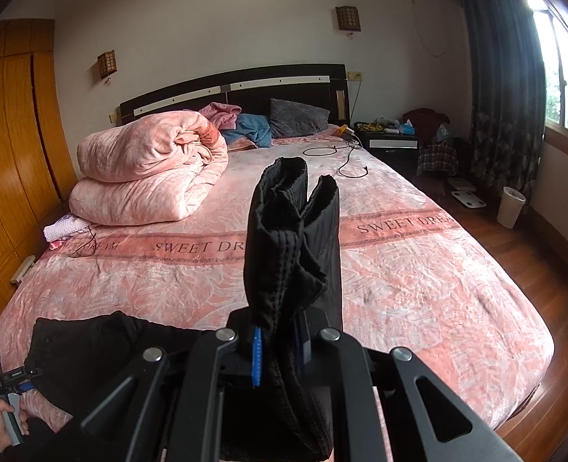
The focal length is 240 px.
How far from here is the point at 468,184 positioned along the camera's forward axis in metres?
1.816

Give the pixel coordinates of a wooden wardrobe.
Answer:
(3,172)

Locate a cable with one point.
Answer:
(350, 156)

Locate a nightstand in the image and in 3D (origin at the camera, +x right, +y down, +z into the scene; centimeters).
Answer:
(390, 138), at (83.6, -72.0, 159.6)

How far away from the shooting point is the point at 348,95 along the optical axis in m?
1.714

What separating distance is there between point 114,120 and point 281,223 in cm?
240.3

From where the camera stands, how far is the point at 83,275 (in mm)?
532

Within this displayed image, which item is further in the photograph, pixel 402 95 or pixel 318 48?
pixel 402 95

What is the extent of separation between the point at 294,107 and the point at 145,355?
5.993 feet

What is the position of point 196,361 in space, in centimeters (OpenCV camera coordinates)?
(-2.8, 4.2, 6.4)

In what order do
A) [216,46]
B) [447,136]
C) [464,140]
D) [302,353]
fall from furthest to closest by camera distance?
[464,140], [447,136], [216,46], [302,353]

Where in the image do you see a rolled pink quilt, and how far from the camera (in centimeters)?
(149,172), 70.1 centimeters

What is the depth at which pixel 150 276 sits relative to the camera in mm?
523

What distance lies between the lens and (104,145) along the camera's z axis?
26.92 inches

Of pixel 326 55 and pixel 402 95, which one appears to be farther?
pixel 402 95

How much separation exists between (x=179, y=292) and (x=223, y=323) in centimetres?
14.3

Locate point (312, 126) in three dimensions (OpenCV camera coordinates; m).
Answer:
(0.200, -0.728, 1.518)

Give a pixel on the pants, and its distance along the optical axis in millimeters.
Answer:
(95, 349), 303 millimeters

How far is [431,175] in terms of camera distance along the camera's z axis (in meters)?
1.859

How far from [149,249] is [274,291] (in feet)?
2.172

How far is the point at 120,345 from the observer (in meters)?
0.326

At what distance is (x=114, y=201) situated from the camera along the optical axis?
70.5 centimetres
